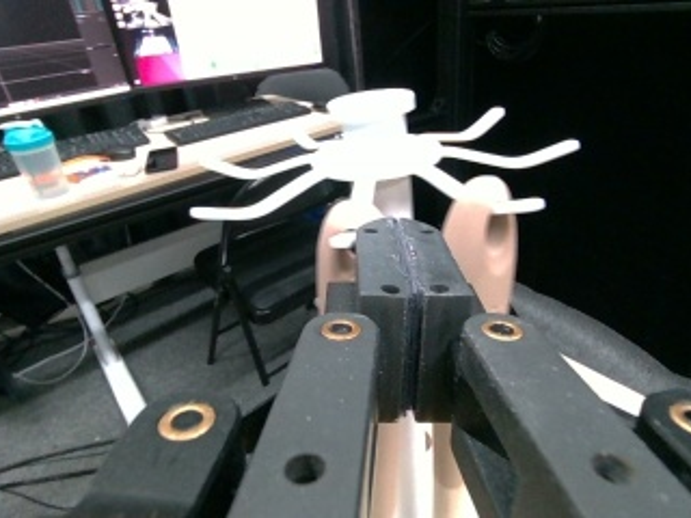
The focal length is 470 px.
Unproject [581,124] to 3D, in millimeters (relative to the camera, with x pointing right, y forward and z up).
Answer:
(612, 1185, 349)

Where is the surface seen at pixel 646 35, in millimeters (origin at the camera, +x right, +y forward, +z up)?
(657, 989, 487)

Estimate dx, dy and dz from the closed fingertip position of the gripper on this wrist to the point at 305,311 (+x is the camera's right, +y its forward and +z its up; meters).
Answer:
(-0.169, 1.747, -0.207)

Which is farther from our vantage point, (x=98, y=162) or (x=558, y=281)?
(x=558, y=281)

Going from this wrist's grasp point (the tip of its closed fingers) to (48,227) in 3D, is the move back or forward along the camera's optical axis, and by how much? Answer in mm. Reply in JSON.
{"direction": "forward", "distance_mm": 789}

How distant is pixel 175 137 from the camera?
1377 millimetres

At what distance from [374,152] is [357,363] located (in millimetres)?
88

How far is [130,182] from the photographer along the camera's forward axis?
111.2 centimetres

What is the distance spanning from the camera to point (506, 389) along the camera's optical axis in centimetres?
6.2

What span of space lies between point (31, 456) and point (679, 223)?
1865 mm

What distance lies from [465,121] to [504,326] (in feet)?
4.68

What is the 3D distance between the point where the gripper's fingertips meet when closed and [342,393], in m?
0.05

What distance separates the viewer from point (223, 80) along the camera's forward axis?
5.168 feet

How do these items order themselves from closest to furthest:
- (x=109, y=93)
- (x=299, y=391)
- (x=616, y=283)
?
(x=299, y=391) → (x=616, y=283) → (x=109, y=93)

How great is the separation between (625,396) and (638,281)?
80.2 cm

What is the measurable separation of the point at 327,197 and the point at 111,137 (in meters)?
0.68

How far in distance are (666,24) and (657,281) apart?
61.5cm

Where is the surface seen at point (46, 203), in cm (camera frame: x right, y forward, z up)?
(-65.0, 103.8, 12.0)

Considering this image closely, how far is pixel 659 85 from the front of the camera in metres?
1.01

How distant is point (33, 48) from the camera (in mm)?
1254

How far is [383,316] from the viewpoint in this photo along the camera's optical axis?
0.09m

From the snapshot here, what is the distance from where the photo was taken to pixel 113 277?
159.4 cm

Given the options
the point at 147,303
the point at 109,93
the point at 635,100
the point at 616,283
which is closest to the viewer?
the point at 635,100

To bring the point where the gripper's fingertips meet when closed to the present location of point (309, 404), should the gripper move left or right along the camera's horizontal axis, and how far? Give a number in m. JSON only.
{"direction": "left", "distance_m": 0.018}

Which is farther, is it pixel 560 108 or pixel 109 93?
pixel 109 93

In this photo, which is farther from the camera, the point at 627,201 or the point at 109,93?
the point at 109,93

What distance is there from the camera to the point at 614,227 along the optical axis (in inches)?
48.28
